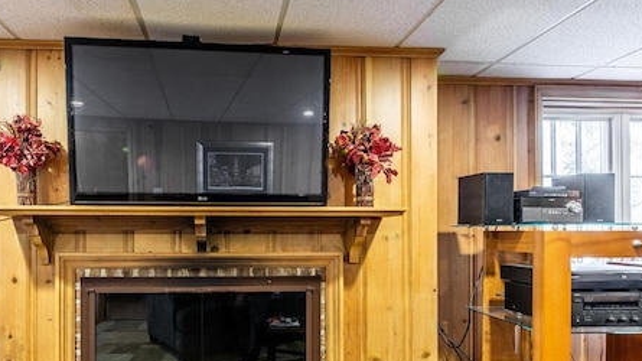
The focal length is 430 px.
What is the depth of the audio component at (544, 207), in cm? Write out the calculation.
Opposite edges: (513, 205), (582, 205)
True size ≈ 35.5 cm
Size in the image = 582 - 513 = 69 px
Depth = focal length × true size / size in the image = 430 × 35.5 / 69 = 221.2 cm
